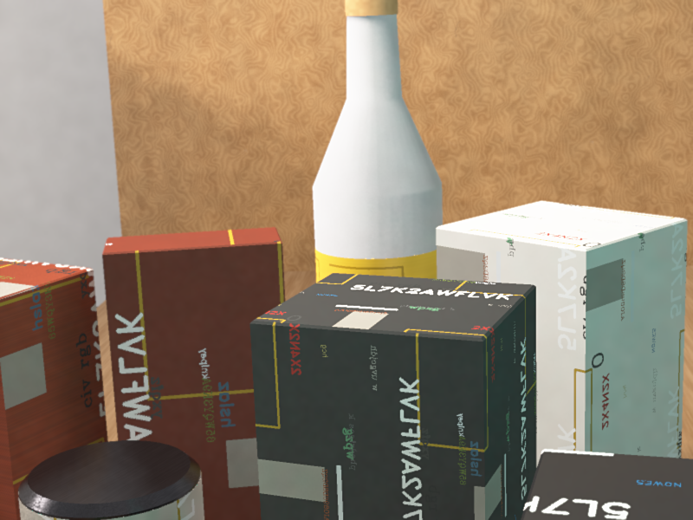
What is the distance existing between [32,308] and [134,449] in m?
0.101

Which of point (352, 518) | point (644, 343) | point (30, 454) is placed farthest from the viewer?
point (30, 454)

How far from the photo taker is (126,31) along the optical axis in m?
1.265

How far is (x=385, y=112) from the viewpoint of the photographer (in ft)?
2.228

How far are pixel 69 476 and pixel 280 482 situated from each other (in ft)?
0.476

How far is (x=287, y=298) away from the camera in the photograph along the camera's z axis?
119.3 centimetres

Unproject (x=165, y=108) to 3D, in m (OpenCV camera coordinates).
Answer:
(-0.193, -0.161, 1.279)

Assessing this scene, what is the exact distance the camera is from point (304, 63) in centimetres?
125.4

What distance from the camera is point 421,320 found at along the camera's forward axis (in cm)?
36.3

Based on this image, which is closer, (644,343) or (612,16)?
(644,343)

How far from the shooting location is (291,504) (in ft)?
1.241

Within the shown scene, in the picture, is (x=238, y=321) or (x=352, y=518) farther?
(x=238, y=321)

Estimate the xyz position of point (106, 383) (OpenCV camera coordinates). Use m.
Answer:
(-0.191, 0.098, 0.954)

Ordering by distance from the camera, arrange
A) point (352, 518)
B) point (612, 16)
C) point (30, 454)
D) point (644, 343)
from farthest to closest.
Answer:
point (612, 16) → point (30, 454) → point (644, 343) → point (352, 518)

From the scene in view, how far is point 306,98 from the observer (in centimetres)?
126.2

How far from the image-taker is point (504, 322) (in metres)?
0.364

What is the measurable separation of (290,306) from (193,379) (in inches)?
8.61

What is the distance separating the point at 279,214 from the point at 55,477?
0.818 m

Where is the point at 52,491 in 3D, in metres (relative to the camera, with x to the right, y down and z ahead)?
(-0.116, 0.092, 0.474)

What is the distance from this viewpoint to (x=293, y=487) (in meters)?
0.377

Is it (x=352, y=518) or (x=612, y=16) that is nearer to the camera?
(x=352, y=518)

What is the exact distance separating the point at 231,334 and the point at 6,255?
115.32 inches

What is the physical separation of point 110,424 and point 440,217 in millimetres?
313
